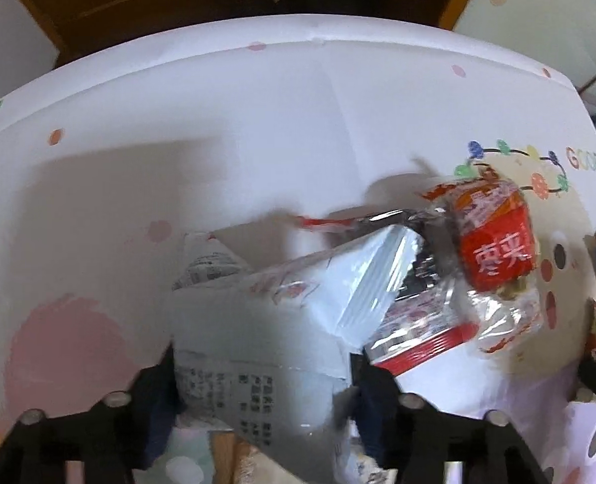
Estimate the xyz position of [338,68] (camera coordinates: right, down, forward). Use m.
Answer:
(0.028, -0.109, 0.172)

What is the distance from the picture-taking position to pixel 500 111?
0.588 feet

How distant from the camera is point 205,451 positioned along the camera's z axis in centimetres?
12.3

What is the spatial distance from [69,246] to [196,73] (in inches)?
5.10

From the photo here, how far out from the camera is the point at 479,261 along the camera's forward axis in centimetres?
11.2

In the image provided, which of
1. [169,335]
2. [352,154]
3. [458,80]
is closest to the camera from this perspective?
[169,335]

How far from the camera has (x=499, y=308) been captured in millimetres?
117

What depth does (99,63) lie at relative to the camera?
16.5 centimetres

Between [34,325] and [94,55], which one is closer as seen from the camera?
[34,325]

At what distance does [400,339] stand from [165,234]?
128 millimetres

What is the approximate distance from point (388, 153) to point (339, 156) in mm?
29

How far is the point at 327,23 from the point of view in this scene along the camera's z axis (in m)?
0.182

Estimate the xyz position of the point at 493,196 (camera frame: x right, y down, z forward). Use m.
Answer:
(0.085, -0.021, 0.113)

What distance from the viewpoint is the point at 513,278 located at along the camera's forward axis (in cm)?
11.0

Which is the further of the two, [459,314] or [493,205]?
[459,314]

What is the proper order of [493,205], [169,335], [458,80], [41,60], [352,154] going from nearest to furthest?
[493,205], [169,335], [352,154], [458,80], [41,60]

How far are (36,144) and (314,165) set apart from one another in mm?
190

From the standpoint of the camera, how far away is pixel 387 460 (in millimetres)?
63

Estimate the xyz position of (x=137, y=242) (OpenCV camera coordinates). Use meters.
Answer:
(-0.081, -0.001, 0.142)

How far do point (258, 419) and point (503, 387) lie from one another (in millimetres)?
155

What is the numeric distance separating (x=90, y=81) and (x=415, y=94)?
0.221 metres

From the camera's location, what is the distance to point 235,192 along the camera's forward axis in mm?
150

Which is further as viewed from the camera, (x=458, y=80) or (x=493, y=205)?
(x=458, y=80)
